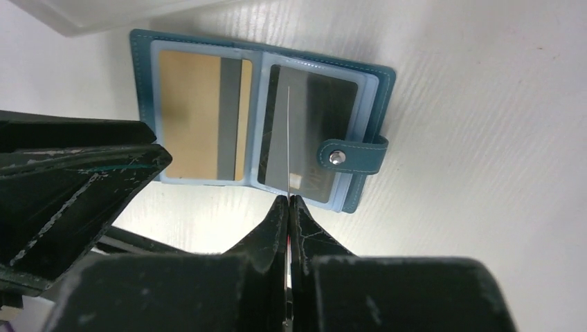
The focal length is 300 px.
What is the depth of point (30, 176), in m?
0.121
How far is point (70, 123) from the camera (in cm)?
15.0
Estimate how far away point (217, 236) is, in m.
0.266
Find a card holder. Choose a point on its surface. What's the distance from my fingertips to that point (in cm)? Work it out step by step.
Where the fingertips would meet: pixel (288, 200), depth ≈ 15.0 cm
Card holder: pixel (217, 84), depth ≈ 18.4 cm
Forward = object depth − fingertip depth = 18.4 − 15.0 = 3.4 cm
Right of the fingertips ≈ -4.5 cm
Down from the fingertips ≈ -6.8 cm
Distance = √(forward² + right² + down²) = √(3.4² + (-4.5)² + (-6.8)²) = 8.8 cm
